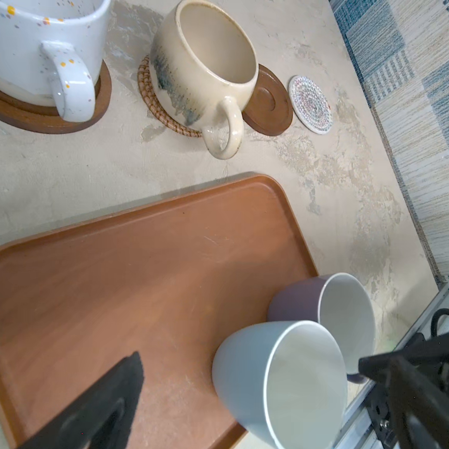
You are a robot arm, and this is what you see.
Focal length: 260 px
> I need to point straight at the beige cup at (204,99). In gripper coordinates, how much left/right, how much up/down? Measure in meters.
0.051 m left, 0.076 m up
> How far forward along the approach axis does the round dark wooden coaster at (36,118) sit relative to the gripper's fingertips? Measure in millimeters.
169 mm
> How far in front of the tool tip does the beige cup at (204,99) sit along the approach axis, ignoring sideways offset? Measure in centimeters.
20.1 cm
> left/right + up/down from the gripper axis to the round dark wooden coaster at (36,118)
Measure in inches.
7.2 in left, 2.5 in up
